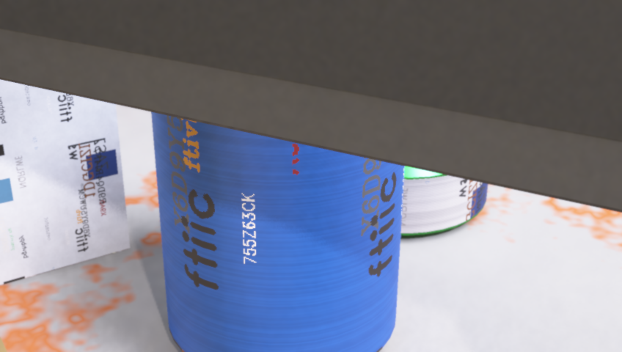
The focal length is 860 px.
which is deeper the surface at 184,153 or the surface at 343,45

the surface at 184,153

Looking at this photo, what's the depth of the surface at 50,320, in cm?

about 31.3cm

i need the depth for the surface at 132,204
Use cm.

about 39.4cm

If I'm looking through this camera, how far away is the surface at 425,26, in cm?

about 13.0cm

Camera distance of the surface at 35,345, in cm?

about 30.0cm

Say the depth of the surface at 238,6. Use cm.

about 14.5cm

